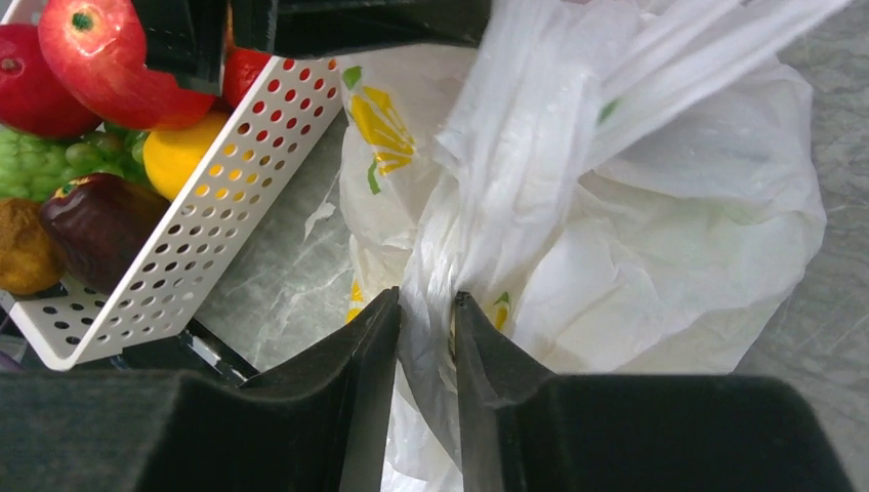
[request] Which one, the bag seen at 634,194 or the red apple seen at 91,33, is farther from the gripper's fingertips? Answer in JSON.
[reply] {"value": "red apple"}
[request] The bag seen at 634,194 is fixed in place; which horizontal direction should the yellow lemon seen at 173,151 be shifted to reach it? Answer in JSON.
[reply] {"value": "right"}
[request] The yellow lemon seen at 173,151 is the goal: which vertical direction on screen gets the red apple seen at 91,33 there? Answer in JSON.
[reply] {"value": "down"}
